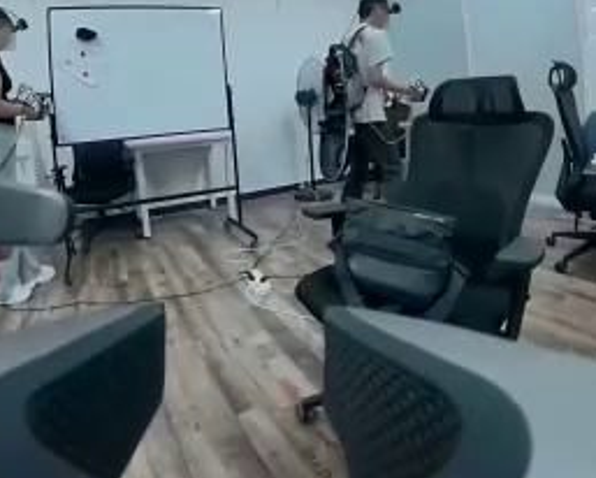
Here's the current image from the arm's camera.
sensor-to-bag at (406, 235) distance ... 3.1 feet.
